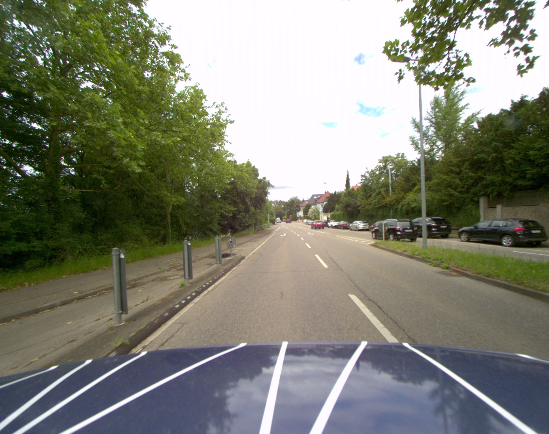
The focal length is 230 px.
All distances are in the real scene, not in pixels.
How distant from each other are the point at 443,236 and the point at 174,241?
22.0m

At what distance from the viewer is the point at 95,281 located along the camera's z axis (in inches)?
301

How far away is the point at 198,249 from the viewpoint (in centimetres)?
1642

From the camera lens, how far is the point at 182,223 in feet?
66.6

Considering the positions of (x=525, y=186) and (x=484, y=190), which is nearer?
(x=525, y=186)

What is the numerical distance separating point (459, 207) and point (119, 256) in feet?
79.3

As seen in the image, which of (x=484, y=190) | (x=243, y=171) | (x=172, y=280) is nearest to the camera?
(x=172, y=280)

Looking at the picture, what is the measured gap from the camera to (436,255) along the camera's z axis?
327 inches

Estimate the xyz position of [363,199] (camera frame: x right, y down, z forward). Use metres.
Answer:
(13.25, -2.46, 34.32)

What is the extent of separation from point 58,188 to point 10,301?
6266 millimetres

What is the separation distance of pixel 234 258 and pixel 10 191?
27.3 feet

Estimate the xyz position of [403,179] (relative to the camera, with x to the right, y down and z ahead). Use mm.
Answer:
(14609, -4120, 25790)

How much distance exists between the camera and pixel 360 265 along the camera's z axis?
8.34 m

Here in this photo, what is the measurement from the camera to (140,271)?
909 centimetres

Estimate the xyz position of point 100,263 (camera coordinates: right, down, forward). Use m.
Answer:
(-6.65, 1.81, 9.29)

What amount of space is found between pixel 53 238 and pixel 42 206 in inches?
55.8

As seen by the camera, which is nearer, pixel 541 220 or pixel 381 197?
pixel 541 220

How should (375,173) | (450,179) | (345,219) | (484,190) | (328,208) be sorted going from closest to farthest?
(484,190)
(450,179)
(375,173)
(345,219)
(328,208)

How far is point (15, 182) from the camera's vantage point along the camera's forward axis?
9.07 m

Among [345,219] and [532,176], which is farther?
[345,219]

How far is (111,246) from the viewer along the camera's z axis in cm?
1305

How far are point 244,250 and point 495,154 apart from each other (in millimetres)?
18022

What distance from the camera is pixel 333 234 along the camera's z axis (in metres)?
25.9
